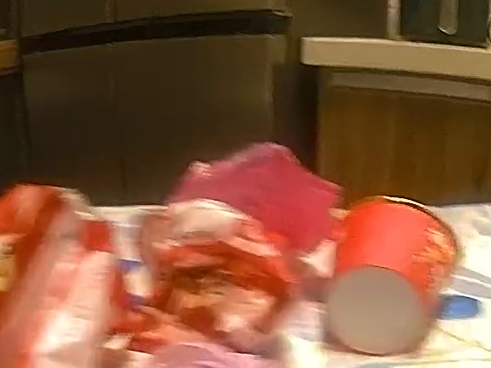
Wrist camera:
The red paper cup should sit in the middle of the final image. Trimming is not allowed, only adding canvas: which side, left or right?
Right.
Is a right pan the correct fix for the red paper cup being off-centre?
Yes.
